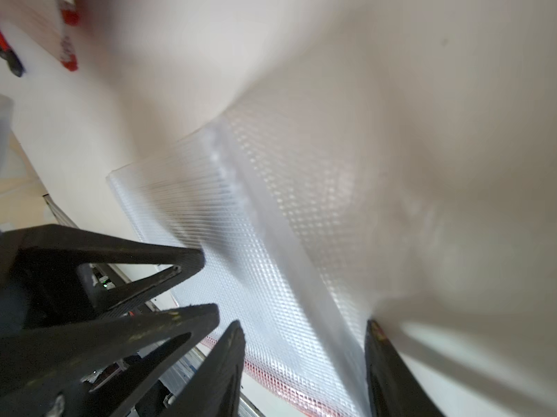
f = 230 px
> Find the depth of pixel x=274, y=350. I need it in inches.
Roughly 5.9 inches.
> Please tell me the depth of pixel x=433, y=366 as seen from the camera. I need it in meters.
The depth is 0.077 meters.
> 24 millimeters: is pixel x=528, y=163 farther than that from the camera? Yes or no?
Yes
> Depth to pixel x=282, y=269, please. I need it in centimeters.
I'd estimate 10.7 centimeters.
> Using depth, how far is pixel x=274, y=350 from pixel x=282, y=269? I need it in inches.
That's roughly 2.9 inches.
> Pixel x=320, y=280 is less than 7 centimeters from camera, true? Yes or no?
No
